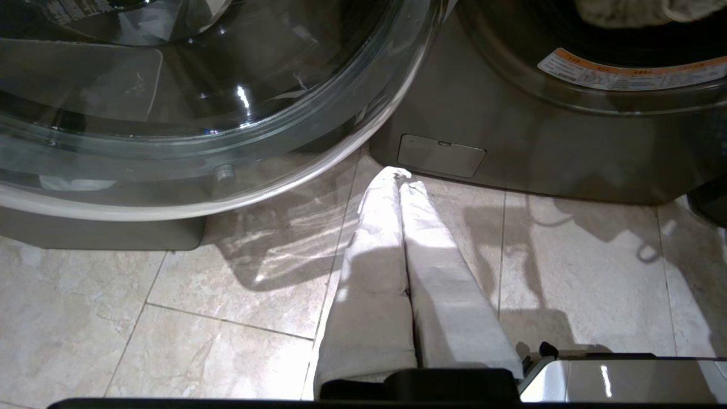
Estimate depth: the point at <629, 260>. -> Around 75.3 centimetres.
what is distance of the point at <120, 269> to the camera -> Around 73.1 centimetres.
How far does the point at <463, 108> lie from the point of view of this shot? -> Around 60.2 centimetres.
Give the depth of the point at <335, 257> relative to the camera. -> Around 74.8 centimetres.
how far away is the point at <595, 204> from the camera in this shot -> Around 80.3 centimetres.
Estimate how far from the lens the point at <500, 70> is. -> Around 52.2 centimetres.
So is the point at <144, 291> further from the camera than 200 centimetres, would you say? Write 1 for yes and 0 for no. -> 0
